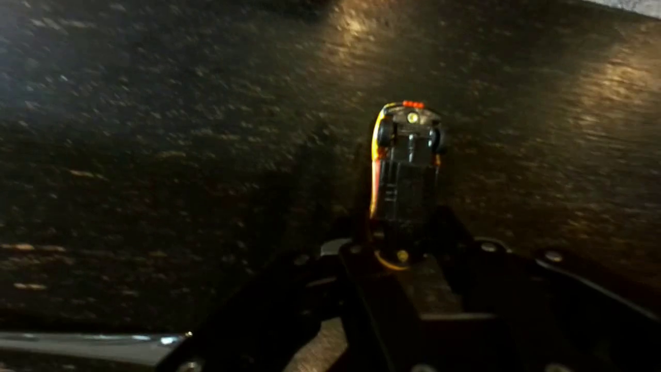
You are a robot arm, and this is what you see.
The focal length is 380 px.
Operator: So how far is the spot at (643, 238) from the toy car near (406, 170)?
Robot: 160 millimeters
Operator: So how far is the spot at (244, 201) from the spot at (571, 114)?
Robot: 178 millimeters
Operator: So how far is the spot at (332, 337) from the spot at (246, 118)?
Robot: 109 millimeters
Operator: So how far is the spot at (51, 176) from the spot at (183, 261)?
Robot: 62 millimeters
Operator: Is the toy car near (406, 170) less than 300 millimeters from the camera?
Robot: Yes
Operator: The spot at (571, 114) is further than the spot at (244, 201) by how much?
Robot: 35 millimeters
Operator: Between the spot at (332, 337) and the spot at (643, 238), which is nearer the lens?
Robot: The spot at (332, 337)
